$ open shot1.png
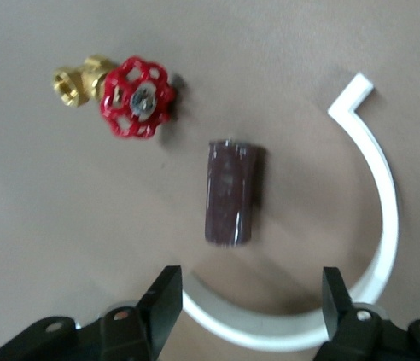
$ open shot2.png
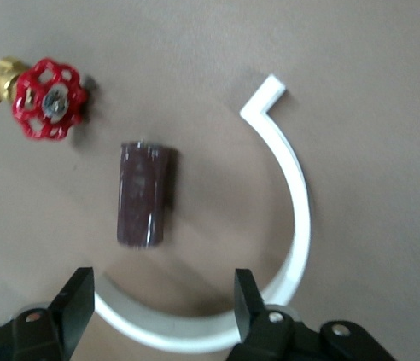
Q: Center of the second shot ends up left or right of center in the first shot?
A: Right
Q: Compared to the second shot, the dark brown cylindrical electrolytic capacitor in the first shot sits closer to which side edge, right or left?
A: Right
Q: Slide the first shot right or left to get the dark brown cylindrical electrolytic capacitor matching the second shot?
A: Left
